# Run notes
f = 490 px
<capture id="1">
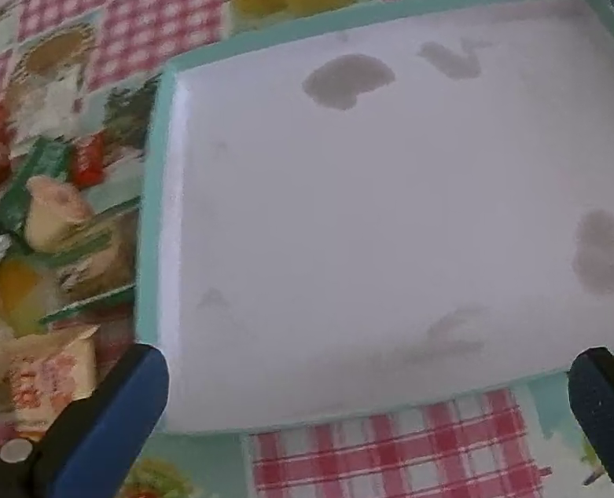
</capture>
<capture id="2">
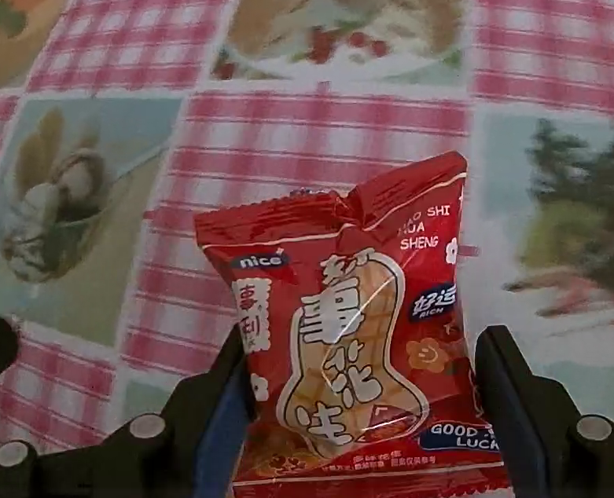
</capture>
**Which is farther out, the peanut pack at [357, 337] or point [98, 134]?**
point [98, 134]

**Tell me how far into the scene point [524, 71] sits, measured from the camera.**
6.9 inches

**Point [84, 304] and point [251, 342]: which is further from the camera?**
point [84, 304]

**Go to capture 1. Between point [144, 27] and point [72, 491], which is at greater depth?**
point [144, 27]

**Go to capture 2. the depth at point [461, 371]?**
3.8 inches

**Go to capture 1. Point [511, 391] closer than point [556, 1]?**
yes

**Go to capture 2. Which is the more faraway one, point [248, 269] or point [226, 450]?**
point [248, 269]

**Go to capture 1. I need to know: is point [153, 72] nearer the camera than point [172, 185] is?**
no

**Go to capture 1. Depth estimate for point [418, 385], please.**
8.0 inches

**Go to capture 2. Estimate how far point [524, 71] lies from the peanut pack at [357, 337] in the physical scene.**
5.7 inches

